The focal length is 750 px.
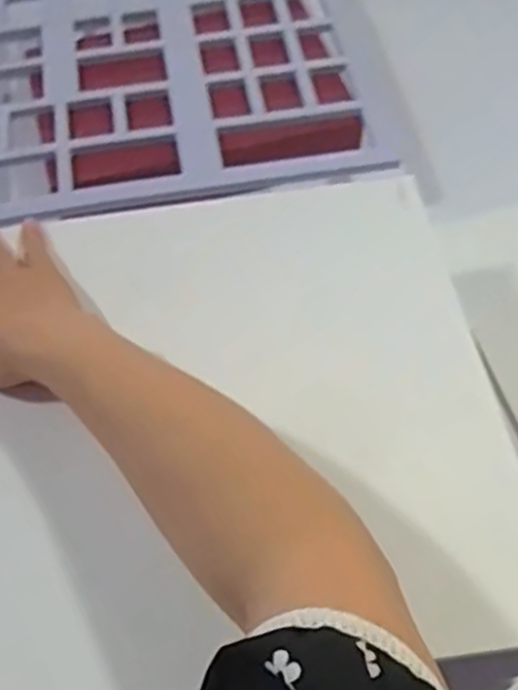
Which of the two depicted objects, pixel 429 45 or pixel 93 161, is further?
pixel 429 45

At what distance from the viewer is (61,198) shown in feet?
2.212

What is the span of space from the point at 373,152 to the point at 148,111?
21.8cm

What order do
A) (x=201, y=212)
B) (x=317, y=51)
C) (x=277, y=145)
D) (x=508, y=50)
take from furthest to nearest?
1. (x=508, y=50)
2. (x=317, y=51)
3. (x=277, y=145)
4. (x=201, y=212)

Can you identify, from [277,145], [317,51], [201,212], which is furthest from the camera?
[317,51]

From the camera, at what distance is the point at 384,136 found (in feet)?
2.370

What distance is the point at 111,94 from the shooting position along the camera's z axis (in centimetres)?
75.4

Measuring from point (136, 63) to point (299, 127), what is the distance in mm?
192

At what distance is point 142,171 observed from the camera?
709mm

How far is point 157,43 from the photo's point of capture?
79.8 cm

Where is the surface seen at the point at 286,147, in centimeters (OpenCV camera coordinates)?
(2.4, -18.0, 70.8)

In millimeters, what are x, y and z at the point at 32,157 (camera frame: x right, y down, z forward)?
(-215, -175, 718)

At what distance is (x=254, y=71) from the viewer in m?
0.774

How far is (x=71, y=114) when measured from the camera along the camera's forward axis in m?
0.742

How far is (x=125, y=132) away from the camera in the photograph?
721 mm

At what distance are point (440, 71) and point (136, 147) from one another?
1.317 feet

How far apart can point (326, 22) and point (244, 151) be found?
0.210 metres

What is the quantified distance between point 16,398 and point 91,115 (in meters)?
0.379

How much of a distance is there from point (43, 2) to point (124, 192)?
34.1 cm

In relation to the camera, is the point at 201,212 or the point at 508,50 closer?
the point at 201,212

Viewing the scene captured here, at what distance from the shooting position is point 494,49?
90.4 centimetres

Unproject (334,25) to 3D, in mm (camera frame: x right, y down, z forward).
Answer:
(78, -332, 818)
